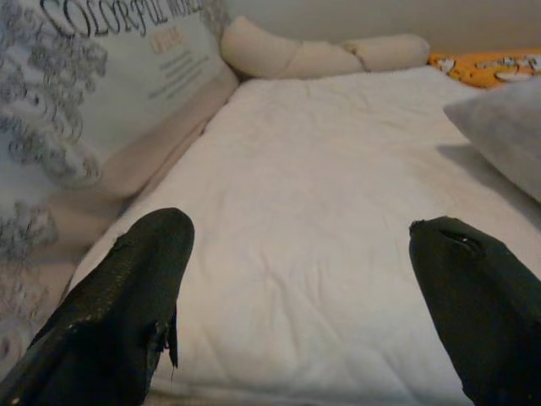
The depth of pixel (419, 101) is 35.3 in.
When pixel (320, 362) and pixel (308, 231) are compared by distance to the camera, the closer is pixel (320, 362).
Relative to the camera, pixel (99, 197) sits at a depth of 20.1 in.
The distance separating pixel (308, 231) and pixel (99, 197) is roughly 12.3 in.
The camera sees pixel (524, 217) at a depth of 18.3 in.
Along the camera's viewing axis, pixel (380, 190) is 21.6 in out.
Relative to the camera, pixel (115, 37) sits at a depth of 24.6 in.
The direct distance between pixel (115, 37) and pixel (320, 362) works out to 25.1 in.
